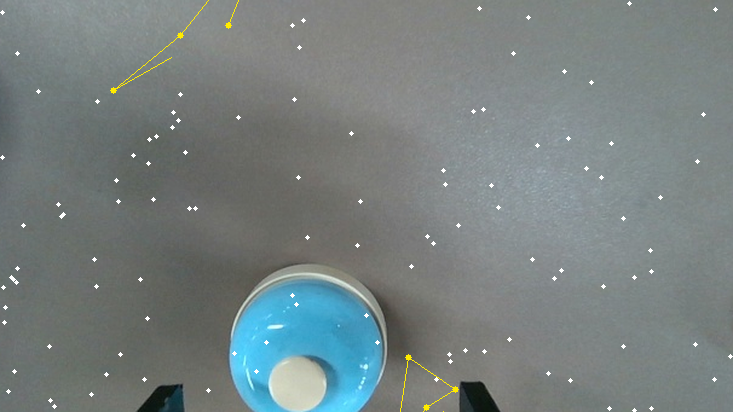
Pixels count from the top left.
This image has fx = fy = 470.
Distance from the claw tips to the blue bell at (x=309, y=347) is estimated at 1.9 centimetres.
